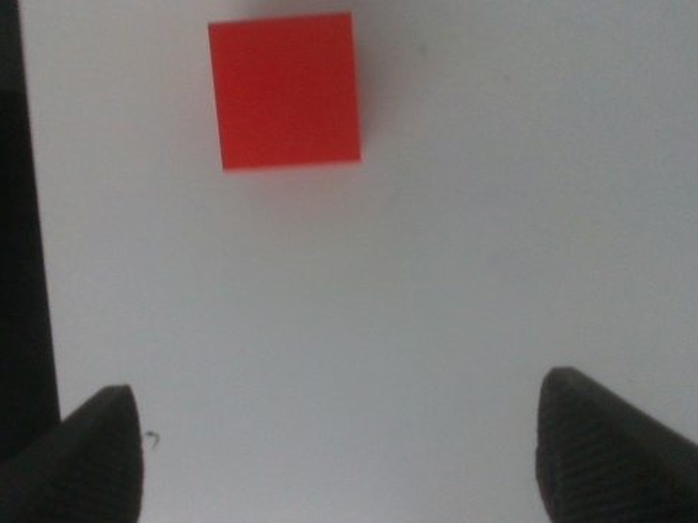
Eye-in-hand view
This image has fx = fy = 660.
Input: What depth does the camera see the red cube at (288, 90) at?
[A] 22.1 centimeters [B] 6.6 centimeters [C] 3.6 centimeters [D] 12.0 centimeters
Output: A
Input: Does the point at (83, 146) lie beyond 10 centimeters of the camera?
[A] Yes [B] No
Output: A
Input: Has the point at (233, 426) got more than 60 centimeters of space between it and the camera?
[A] No [B] Yes
Output: A
